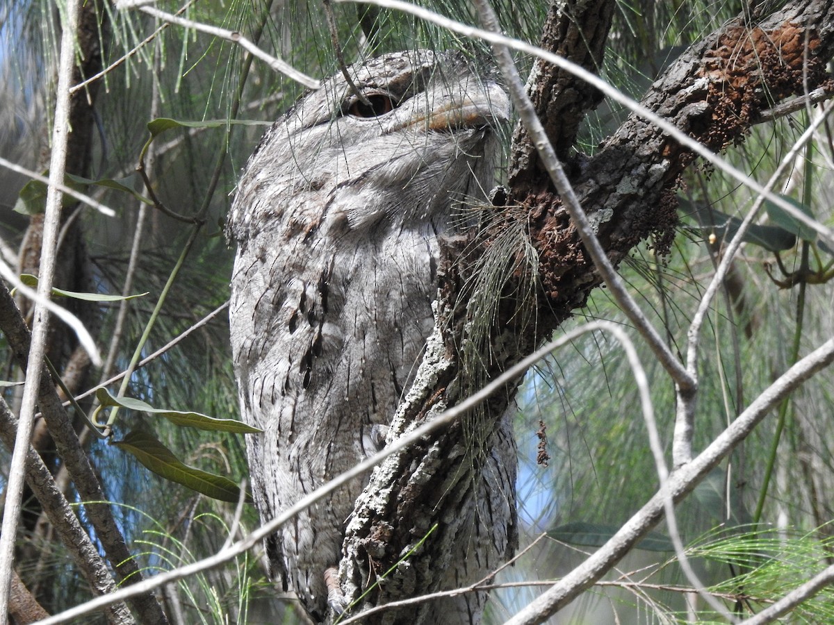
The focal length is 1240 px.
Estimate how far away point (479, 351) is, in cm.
45.4
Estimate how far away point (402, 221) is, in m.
0.561
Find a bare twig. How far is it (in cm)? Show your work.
Location: (155, 353)
Edge pixels: (65, 405), (226, 307)
Apparent size = √((226 − 65)² + (405 − 307)²) = 188 px
Physical size ≈ 9.2 cm
Depth = focal length × physical size ÷ apparent size = 1240 × 9.2 ÷ 188 = 60.7 cm
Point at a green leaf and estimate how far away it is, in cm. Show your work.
Location: (176, 415)
Edge pixels: (96, 396), (259, 430)
Apparent size = √((259 − 96)² + (430 − 396)²) = 167 px
Physical size ≈ 6.7 cm
Depth = focal length × physical size ÷ apparent size = 1240 × 6.7 ÷ 167 = 49.7 cm
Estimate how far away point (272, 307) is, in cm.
57.0
